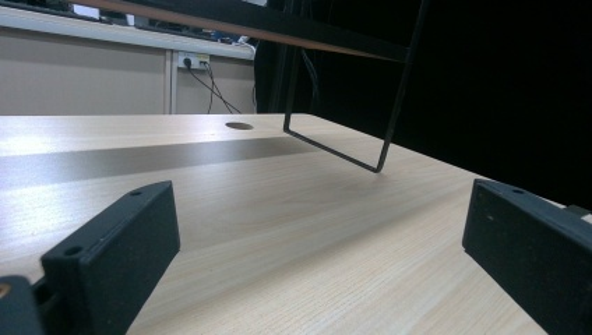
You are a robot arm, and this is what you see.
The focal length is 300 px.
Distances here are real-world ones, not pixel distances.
How far off is point (221, 127) from point (448, 150)? 0.919 m
Which is the more distant of point (221, 127) and point (377, 77)? point (377, 77)
Compute the depth of point (348, 162) in camera coordinates. 0.520 m
For the log: distance between point (348, 162) and point (366, 284)? 0.304 m
Which is farther away in this picture, point (10, 112) or point (366, 284)? point (10, 112)
